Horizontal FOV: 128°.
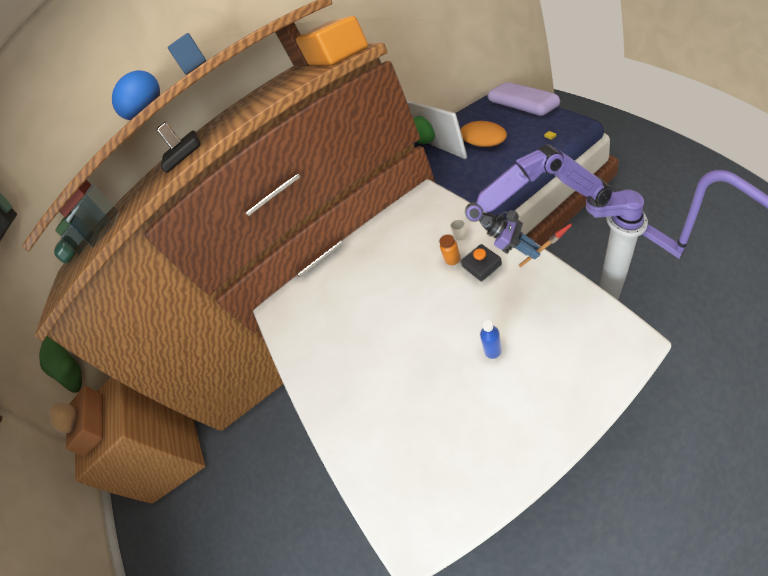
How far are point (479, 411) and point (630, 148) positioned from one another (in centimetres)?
301.0

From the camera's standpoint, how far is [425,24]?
200.7 cm

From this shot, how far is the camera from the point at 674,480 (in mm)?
1108

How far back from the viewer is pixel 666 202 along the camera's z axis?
2.03 meters

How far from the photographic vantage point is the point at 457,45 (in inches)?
87.85

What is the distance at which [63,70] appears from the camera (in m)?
1.01

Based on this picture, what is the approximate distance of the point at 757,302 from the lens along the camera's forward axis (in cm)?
131.2

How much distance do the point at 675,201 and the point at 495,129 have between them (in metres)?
1.64

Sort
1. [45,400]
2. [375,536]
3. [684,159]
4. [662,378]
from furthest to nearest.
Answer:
[684,159] → [45,400] → [662,378] → [375,536]

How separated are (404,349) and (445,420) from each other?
33.6 centimetres

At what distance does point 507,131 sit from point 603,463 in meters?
2.22

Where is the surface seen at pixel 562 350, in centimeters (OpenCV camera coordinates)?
(63.1, 22.1, 108.8)

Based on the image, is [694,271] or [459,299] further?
[694,271]

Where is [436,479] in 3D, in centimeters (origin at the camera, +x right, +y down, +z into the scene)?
(17.1, 62.5, 99.2)

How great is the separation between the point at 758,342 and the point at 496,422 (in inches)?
78.11

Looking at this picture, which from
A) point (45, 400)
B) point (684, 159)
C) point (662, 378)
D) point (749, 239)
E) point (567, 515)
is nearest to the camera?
point (567, 515)

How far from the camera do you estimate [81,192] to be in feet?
3.61

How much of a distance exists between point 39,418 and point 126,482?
4.409 feet

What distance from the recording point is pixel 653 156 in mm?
2327

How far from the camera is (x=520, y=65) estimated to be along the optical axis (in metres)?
2.63

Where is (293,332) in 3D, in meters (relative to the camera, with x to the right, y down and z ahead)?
(-0.432, 0.213, 1.592)

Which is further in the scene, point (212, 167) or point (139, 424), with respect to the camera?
point (139, 424)

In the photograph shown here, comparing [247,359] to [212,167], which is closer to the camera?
[212,167]
